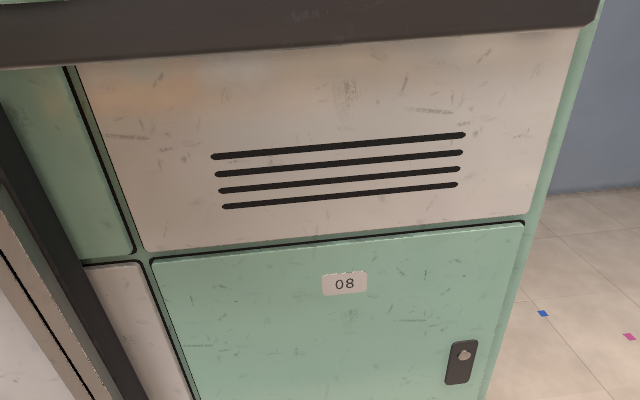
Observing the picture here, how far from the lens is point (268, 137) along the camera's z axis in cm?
20.0

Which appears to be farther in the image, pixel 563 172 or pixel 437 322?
pixel 563 172

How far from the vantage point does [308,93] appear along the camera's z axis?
19.0cm

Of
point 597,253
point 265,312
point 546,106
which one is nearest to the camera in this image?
point 546,106

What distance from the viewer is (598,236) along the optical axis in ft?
4.913

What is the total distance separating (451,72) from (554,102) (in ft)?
0.221

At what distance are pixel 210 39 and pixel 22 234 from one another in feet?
0.497

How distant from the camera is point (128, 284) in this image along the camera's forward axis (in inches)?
9.49

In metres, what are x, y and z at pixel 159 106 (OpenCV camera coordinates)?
(-0.084, -0.049, 0.186)

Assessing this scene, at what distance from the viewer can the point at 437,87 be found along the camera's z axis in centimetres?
19.5

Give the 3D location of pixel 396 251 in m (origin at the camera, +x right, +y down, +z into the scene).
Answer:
(0.054, 0.036, 0.250)

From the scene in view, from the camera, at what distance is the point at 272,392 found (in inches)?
12.41

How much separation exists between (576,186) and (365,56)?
205.3 cm

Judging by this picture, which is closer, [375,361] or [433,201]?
[433,201]

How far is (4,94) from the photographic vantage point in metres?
0.176

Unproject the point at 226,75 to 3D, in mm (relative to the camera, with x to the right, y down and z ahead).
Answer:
(-48, -63, 182)

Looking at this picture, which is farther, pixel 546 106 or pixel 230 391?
pixel 230 391

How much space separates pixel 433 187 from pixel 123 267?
208 mm

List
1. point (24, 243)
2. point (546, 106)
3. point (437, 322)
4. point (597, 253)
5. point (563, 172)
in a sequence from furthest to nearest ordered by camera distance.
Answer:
point (563, 172)
point (597, 253)
point (437, 322)
point (546, 106)
point (24, 243)

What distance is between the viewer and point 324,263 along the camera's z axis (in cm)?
24.9

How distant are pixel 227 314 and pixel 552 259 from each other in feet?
4.909

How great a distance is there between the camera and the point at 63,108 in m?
0.182

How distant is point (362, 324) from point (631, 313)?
1325 mm
